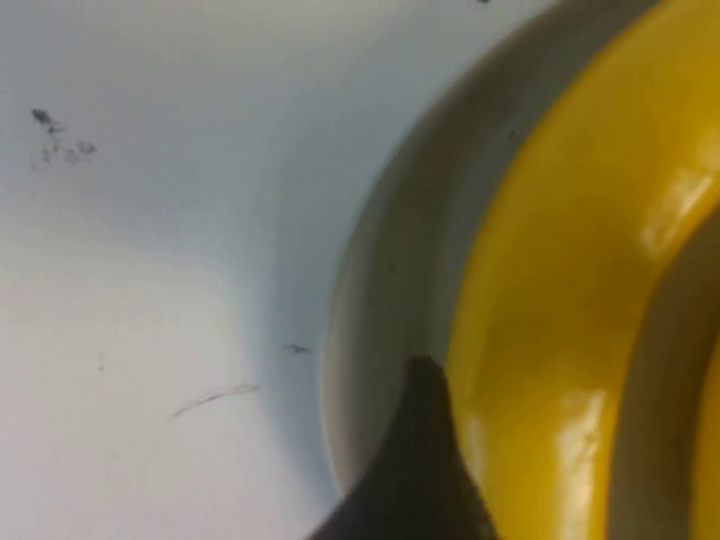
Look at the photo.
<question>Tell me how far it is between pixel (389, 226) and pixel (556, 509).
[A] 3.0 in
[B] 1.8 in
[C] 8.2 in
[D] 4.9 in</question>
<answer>[A] 3.0 in</answer>
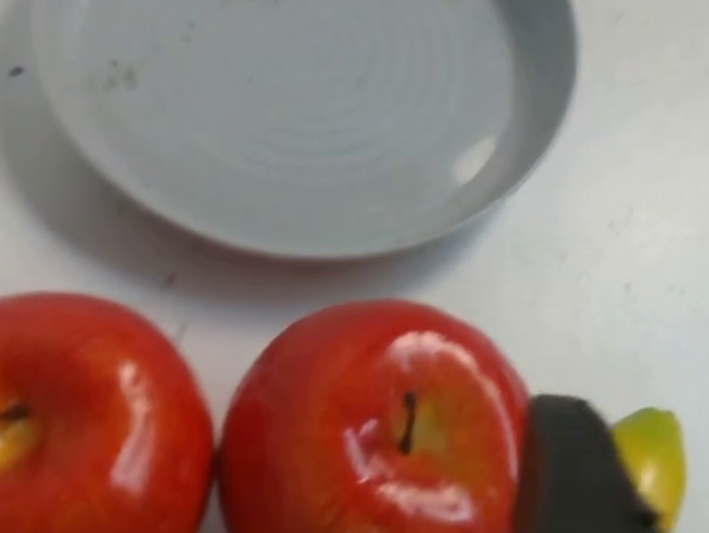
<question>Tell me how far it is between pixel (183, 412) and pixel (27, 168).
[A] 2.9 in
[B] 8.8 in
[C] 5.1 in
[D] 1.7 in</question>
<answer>[C] 5.1 in</answer>
